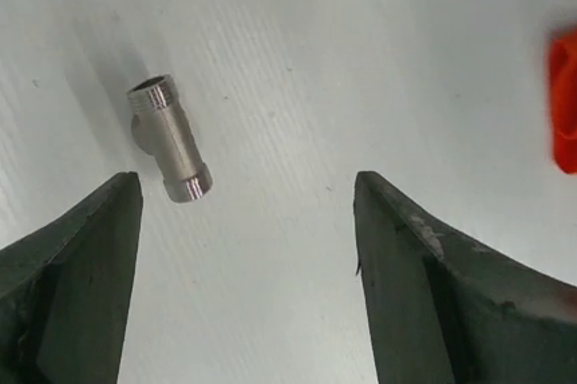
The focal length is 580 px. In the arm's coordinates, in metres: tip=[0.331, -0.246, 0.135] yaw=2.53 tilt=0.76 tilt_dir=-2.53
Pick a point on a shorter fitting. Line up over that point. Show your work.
Shorter fitting: pixel (161, 130)
Spot straight below the gripper: (179, 120)
Error right in the image ≈ -0.008 m
Error up in the image ≈ -0.003 m
Image right, in the arm's axes = (cos(yaw), sin(yaw)) = (cos(2.53), sin(2.53)) = (-0.819, 0.574)
Image up, in the arm's axes = (-sin(yaw), cos(yaw)) = (-0.574, -0.819)
Move = error right · image right + error up · image up = -0.008 · (-0.819, 0.574) + (-0.003) · (-0.574, -0.819) = (0.008, -0.002) m
New position = tip + move = (0.331, -0.246) + (0.008, -0.002) = (0.339, -0.248) m
Length of the move = √(0.008² + (-0.002)²) = 0.008 m
Lined up before moving (within 0.02 m)? 0.008 < 0.02, so yes
